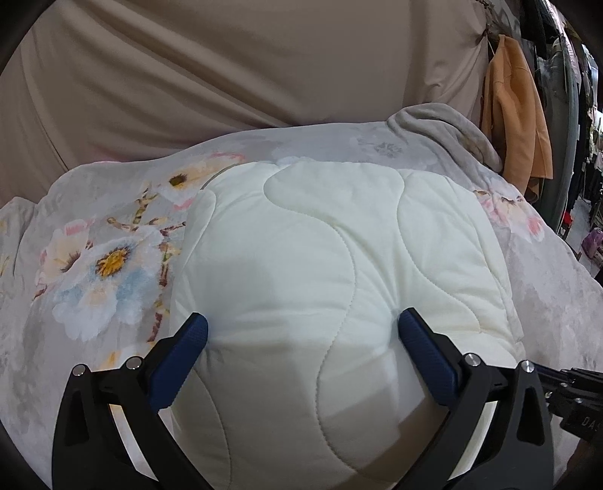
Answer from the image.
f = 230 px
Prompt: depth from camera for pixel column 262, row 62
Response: ~14.6 inches

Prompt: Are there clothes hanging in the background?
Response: Yes, at the right

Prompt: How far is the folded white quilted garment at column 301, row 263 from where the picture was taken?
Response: ~4.9 inches

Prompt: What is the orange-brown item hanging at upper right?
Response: Jacket

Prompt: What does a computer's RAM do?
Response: Temporarily stores data in use

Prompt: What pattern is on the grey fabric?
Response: Large flowers

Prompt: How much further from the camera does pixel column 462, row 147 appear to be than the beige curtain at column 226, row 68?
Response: ~3.0 inches

